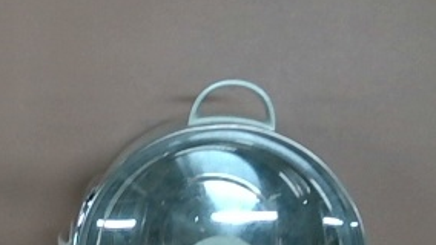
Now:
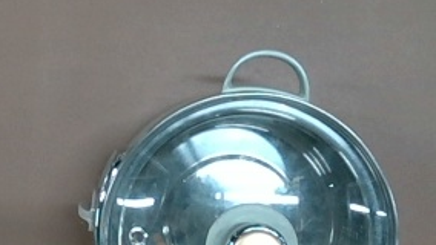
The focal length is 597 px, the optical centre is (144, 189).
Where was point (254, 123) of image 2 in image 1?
[224, 148]
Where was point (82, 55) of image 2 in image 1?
[57, 83]
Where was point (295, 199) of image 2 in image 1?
[274, 215]
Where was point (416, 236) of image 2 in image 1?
[399, 244]
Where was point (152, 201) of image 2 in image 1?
[131, 227]
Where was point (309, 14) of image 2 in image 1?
[281, 29]
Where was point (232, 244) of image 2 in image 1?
out of view
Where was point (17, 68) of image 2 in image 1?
out of view
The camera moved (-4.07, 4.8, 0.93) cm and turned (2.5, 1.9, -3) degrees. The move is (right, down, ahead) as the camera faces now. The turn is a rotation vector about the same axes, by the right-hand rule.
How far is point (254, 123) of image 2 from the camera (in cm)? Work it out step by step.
Same point in image 1: (224, 148)
Lens distortion: small
With the camera's turn undone = (224, 148) rotated by (-2.5, -1.9, 3) degrees = (205, 178)
Parallax in y = 178 − 123 = 55 px
Pixels from centre = 178 − 189 = -11 px
Depth = (focal length × move down − pixels from centre × move ahead) ÷ parallax = (597 × 4.8 − (-11) × 0.93) ÷ 55 = (2865.6 − (-10.23)) ÷ 55 = 2875.83 ÷ 55 = 52.3 cm
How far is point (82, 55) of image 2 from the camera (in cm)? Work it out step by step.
Same point in image 1: (57, 83)
Lens distortion: small
With the camera's turn undone = (57, 83) rotated by (-2.5, -1.9, 3) degrees = (42, 104)
Parallax in y = 104 − 55 = 49 px
Pixels from centre = 104 − 189 = -85 px
Depth = (focal length × move down − pixels from centre × move ahead) ÷ parallax = (597 × 4.8 − (-85) × 0.93) ÷ 49 = (2865.6 − (-79.05)) ÷ 49 = 2944.65 ÷ 49 = 60.1 cm
